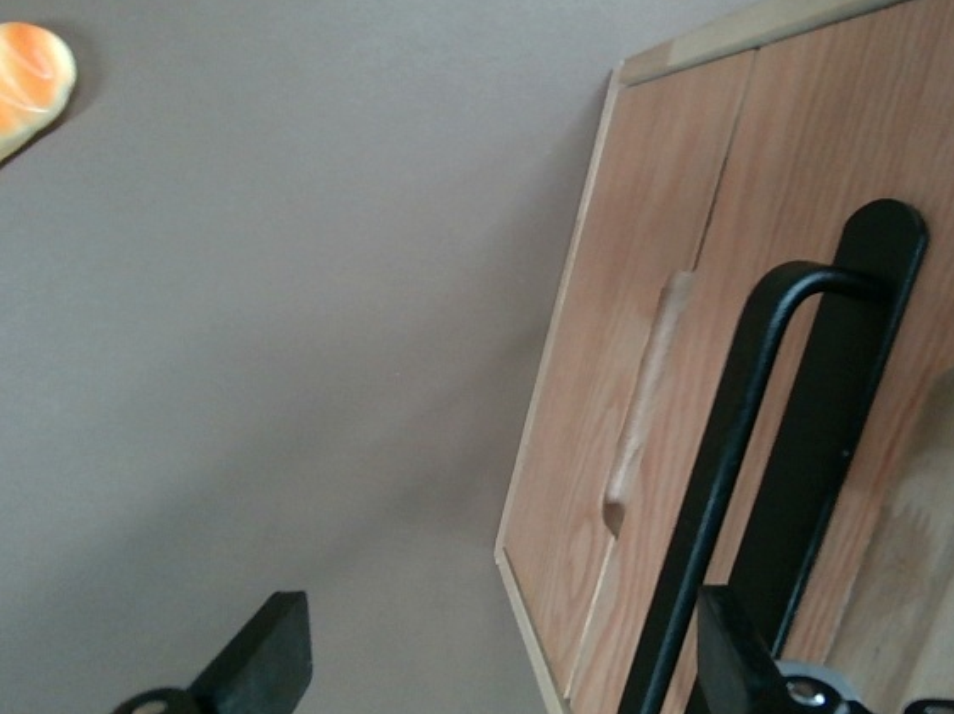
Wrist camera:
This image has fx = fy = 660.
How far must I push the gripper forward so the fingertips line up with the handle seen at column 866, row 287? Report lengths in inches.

0.6

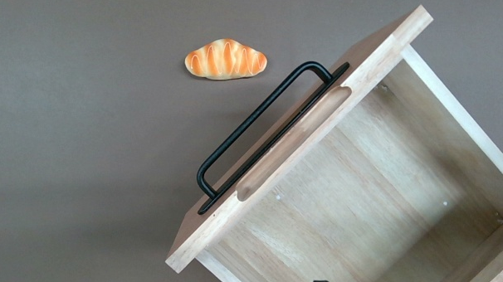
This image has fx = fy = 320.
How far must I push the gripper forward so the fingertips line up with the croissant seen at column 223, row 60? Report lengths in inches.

14.4

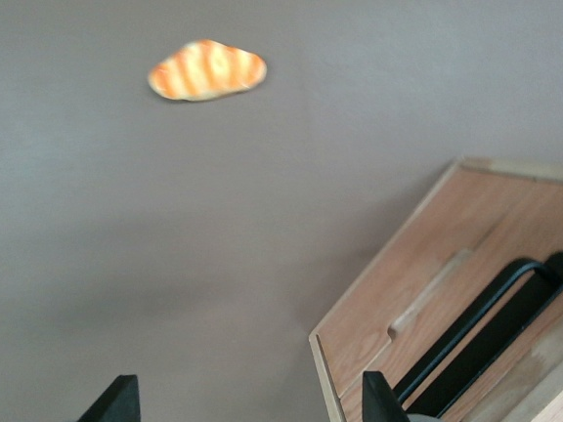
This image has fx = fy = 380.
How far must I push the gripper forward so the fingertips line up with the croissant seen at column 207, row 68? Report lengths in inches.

11.4

